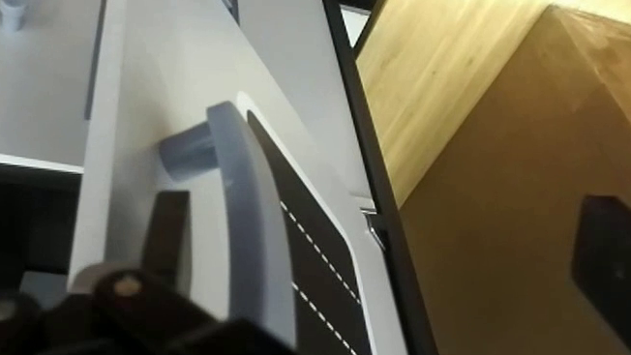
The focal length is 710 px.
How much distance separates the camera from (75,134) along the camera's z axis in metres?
0.42

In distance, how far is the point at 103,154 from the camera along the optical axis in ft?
0.54

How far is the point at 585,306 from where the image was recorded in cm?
56.4

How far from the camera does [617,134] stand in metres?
0.56

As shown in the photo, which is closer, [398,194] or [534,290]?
[534,290]

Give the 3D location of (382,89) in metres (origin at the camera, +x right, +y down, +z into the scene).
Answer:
(0.067, -0.089, 0.722)

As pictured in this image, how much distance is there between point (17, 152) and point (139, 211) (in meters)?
0.26

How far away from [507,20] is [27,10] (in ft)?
1.41

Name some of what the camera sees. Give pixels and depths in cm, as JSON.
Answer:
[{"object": "grey handle", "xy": [253, 216], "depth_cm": 15.7}]

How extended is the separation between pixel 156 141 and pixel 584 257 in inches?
4.30

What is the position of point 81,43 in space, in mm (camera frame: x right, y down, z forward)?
(-164, -94, 482)

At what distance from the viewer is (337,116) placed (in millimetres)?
525

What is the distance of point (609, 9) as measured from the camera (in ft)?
2.20

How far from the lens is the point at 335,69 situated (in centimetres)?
56.6

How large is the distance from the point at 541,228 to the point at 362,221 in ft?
0.81

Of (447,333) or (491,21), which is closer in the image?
(491,21)

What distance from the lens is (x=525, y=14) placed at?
0.67 metres
